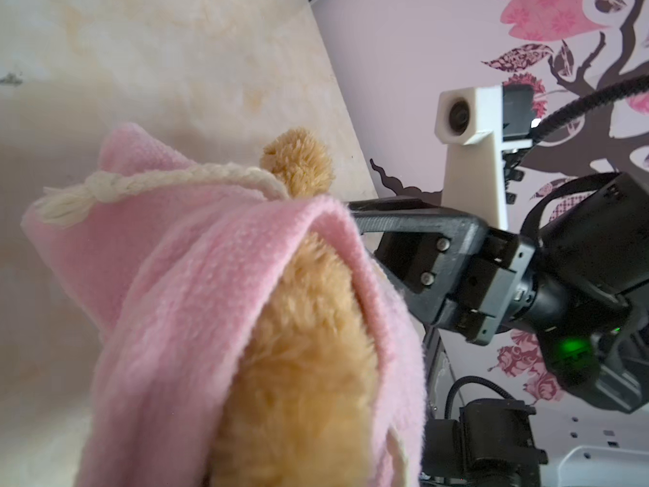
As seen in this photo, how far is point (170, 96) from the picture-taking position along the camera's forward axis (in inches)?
10.53

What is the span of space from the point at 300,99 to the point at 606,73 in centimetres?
48.3

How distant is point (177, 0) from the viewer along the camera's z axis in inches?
12.13

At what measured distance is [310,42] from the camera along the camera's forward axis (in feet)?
1.976

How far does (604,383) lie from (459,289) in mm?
135

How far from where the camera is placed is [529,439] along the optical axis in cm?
39.5

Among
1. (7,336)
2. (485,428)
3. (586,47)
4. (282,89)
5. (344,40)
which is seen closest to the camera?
(7,336)

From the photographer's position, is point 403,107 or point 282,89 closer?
point 282,89

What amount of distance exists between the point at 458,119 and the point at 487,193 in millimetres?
48

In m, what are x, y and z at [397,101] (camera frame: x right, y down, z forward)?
(0.146, -0.278, 0.688)

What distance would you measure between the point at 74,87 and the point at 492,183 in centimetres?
27.9

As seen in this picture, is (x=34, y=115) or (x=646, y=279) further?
(x=646, y=279)

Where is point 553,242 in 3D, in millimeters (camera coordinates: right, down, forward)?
(154, -1, 241)

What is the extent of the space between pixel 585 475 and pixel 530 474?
0.050m

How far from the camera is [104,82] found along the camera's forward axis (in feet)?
0.714

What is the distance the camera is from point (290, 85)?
47.6 cm

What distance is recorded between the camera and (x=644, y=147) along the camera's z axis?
55.9 centimetres

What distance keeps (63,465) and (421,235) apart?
225 mm

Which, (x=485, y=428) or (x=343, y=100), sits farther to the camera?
(x=343, y=100)

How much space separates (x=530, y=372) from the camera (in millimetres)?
704

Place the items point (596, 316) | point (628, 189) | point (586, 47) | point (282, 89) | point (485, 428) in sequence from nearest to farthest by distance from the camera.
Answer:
point (628, 189) → point (596, 316) → point (485, 428) → point (282, 89) → point (586, 47)

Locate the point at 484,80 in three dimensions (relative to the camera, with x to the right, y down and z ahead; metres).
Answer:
(0.286, -0.280, 0.624)

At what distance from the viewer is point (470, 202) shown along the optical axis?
0.733 ft
